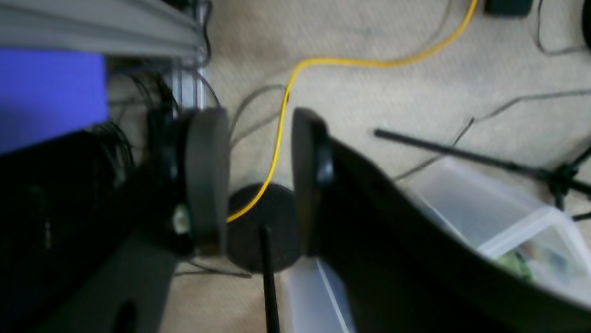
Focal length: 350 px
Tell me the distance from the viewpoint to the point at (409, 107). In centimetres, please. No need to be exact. 77 cm
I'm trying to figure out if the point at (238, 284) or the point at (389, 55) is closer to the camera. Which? the point at (389, 55)
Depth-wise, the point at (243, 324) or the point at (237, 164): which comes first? the point at (237, 164)
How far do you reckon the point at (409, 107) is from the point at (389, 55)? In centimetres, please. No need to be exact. 12 cm
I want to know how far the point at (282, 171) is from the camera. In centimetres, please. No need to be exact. 77 cm
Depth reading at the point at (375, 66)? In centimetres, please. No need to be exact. 73 cm
